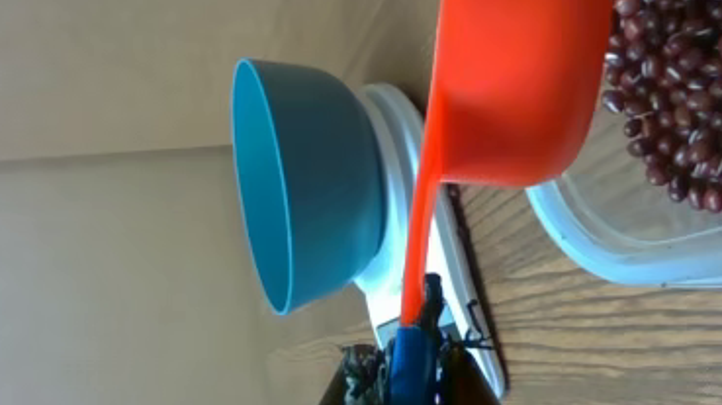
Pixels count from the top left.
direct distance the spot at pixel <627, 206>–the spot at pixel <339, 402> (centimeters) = 21
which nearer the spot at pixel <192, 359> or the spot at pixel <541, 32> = spot at pixel <541, 32>
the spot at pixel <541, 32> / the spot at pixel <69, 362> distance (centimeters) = 116
